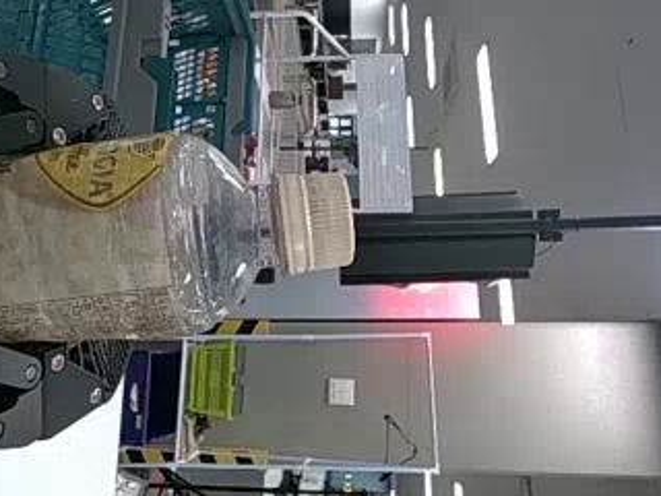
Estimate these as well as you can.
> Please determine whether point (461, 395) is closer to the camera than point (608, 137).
Yes.
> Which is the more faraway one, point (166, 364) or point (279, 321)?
point (279, 321)
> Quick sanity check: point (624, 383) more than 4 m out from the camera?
No.
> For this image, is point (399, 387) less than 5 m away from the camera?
Yes.
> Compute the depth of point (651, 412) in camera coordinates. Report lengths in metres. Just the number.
2.17
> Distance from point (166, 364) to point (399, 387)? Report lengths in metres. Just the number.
1.13
